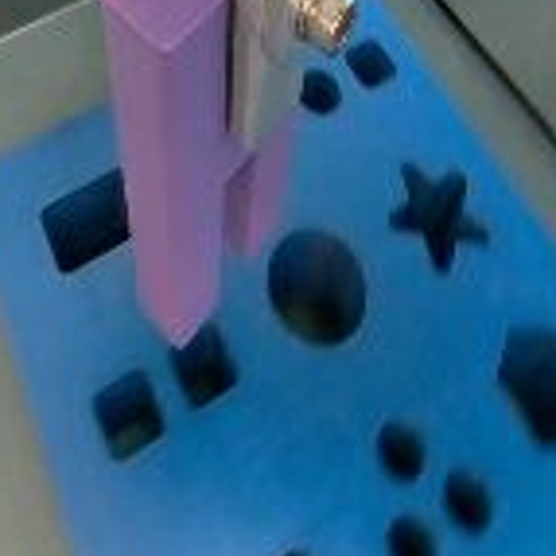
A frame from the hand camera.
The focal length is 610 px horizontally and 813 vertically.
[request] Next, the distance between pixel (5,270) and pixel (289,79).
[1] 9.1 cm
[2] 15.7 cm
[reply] [2]
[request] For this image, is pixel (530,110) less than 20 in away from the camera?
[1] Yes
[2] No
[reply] [1]
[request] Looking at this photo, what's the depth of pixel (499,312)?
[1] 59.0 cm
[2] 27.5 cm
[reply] [2]
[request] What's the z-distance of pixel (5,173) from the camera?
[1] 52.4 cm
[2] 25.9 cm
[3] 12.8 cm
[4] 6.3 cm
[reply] [2]
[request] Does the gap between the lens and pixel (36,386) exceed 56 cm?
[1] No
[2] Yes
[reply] [1]
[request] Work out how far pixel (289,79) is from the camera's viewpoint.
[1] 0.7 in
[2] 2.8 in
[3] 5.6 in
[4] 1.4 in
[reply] [3]
